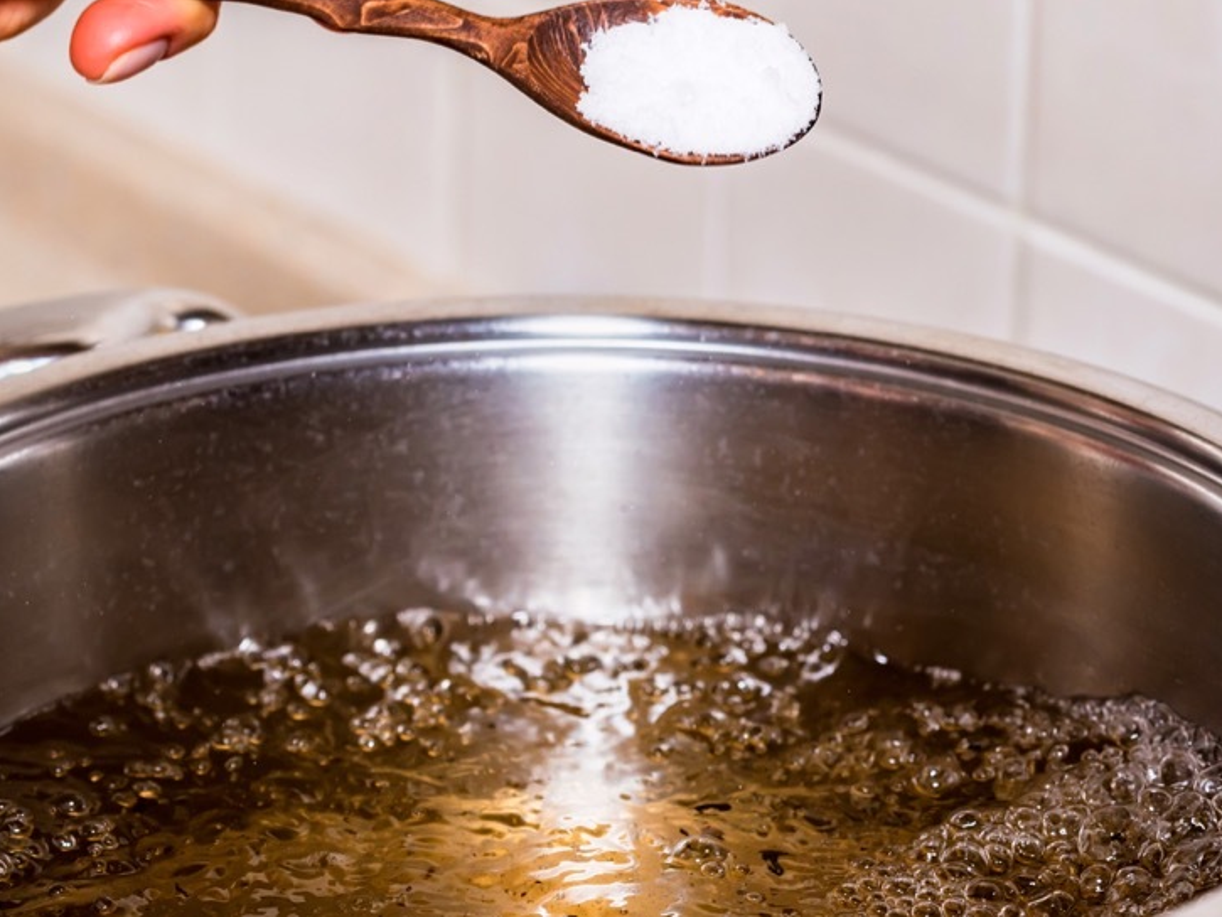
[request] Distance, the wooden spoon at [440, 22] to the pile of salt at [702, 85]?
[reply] 1.7 inches
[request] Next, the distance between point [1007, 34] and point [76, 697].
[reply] 10.0 inches
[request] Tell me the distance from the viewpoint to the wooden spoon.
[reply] 25.4 inches
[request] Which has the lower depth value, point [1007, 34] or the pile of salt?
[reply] the pile of salt
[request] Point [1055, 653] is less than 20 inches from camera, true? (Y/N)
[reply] N
